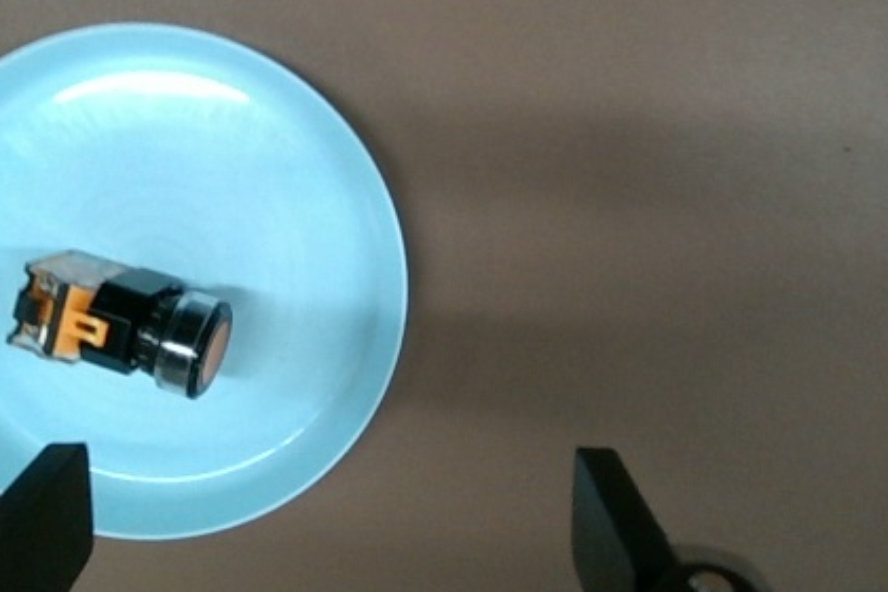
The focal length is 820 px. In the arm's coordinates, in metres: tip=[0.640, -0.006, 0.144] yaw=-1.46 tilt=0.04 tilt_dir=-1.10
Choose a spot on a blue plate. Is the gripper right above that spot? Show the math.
Blue plate: at (157, 146)
Where the gripper would land: (341, 323)
Offset right in the image ≈ -0.065 m
Offset up in the image ≈ 0.067 m
Image right, in the arm's axes = (cos(yaw), sin(yaw)) = (cos(-1.46), sin(-1.46)) = (0.111, -0.994)
Image up, in the arm's axes = (-sin(yaw), cos(yaw)) = (0.994, 0.111)
Move = offset right × image right + offset up × image up = -0.065 × (0.111, -0.994) + 0.067 × (0.994, 0.111) = (0.059, 0.072) m
New position = tip + move = (0.640, -0.006) + (0.059, 0.072) = (0.699, 0.066) m
Distance to move = √(0.059² + 0.072²) = 0.093 m
Lined up (within 0.02 m)? 0.093 ≥ 0.02, so no
